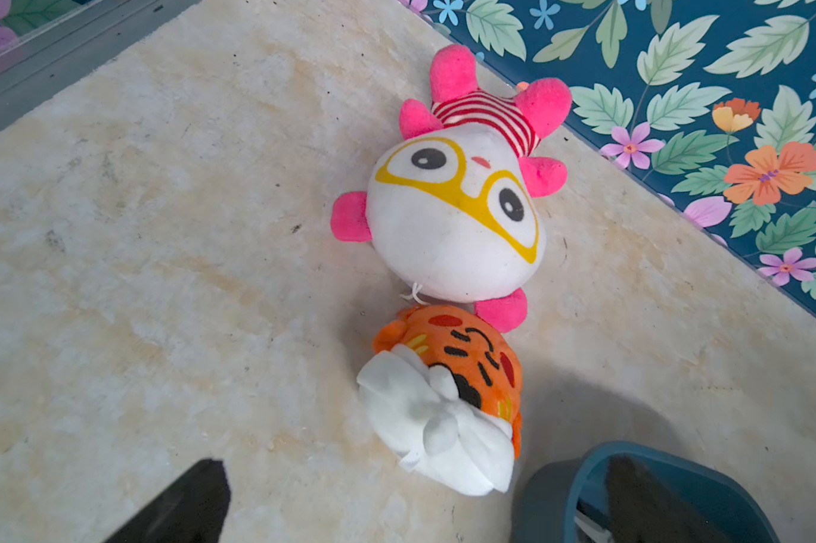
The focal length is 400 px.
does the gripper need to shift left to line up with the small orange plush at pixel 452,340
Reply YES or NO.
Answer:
NO
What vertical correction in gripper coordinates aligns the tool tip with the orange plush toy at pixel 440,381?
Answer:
5.7 cm down
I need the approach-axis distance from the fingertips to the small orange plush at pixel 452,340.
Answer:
11.8 cm
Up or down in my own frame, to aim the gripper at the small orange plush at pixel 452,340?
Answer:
down
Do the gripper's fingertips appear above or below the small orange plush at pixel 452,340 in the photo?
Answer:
below
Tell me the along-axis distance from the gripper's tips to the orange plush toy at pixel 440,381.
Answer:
8.9 cm
